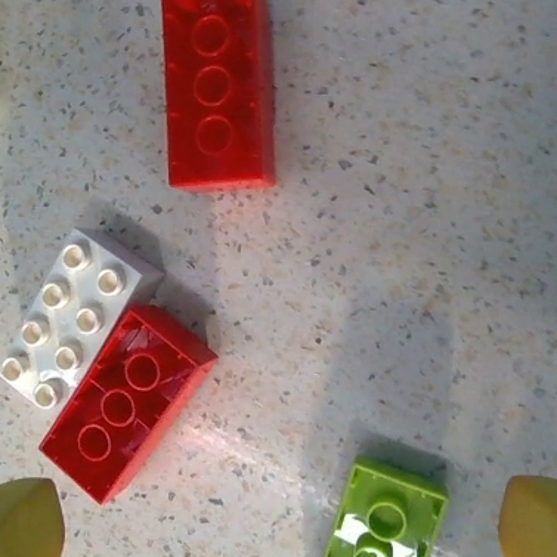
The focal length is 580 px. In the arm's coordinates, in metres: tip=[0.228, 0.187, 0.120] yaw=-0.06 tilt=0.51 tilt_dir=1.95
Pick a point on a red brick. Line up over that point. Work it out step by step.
Red brick: pixel (217, 84)
Going straight down, the gripper lands at: (352, 391)
Offset right in the picture ≈ -0.039 m
Offset up in the picture ≈ 0.102 m
Picture right, in the arm's axes = (cos(yaw), sin(yaw)) = (cos(-0.06), sin(-0.06)) = (0.998, -0.060)
Picture up, in the arm's axes = (-sin(yaw), cos(yaw)) = (0.060, 0.998)
Move = offset right × picture right + offset up × picture up = -0.039 × (0.998, -0.060) + 0.102 × (0.060, 0.998) = (-0.033, 0.104) m
Goal = tip + move = (0.228, 0.187) + (-0.033, 0.104) = (0.195, 0.291) m
Length of the move = √((-0.033)² + 0.104²) = 0.109 m
Already lined up (within 0.02 m)? 0.109 ≥ 0.02, so no
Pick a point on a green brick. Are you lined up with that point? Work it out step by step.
Green brick: pixel (373, 550)
Going straight down, the gripper lands at: (352, 391)
Offset right in the picture ≈ 0.008 m
Offset up in the picture ≈ -0.049 m
Picture right, in the arm's axes = (cos(yaw), sin(yaw)) = (cos(-0.06), sin(-0.06)) = (0.998, -0.060)
Picture up, in the arm's axes = (-sin(yaw), cos(yaw)) = (0.060, 0.998)
Move = offset right × picture right + offset up × picture up = 0.008 × (0.998, -0.060) + (-0.049) × (0.060, 0.998) = (0.005, -0.049) m
Goal = tip + move = (0.228, 0.187) + (0.005, -0.049) = (0.233, 0.138) m
Length of the move = √(0.005² + (-0.049)²) = 0.049 m
Lined up (within 0.02 m)? 0.049 ≥ 0.02, so no
